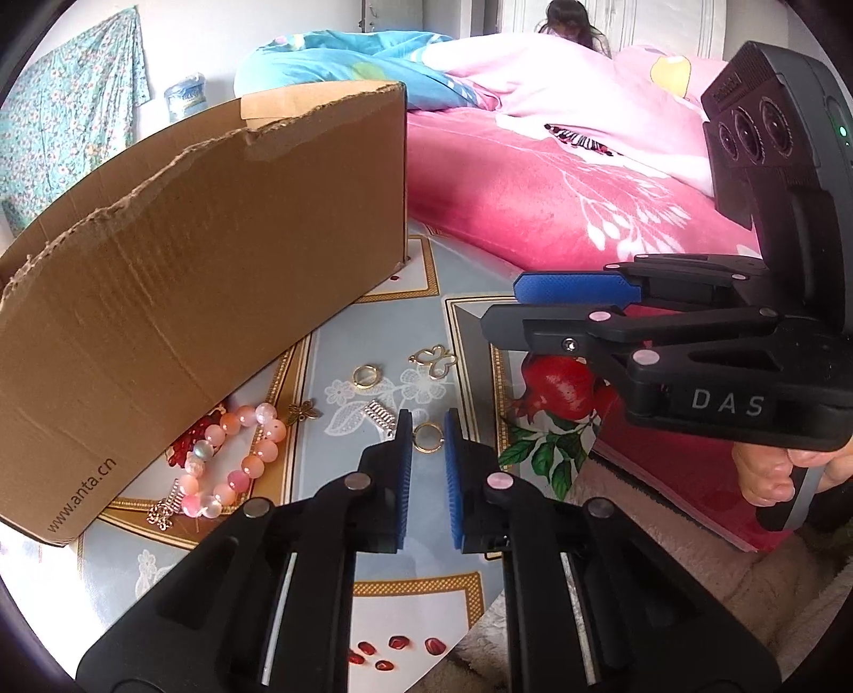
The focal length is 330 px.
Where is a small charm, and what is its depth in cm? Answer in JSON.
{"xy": [440, 359], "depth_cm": 15.8}
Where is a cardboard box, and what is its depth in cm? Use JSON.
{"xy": [223, 236], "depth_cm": 9.7}
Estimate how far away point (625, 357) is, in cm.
8.0
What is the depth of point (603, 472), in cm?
12.0
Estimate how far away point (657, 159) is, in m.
0.315
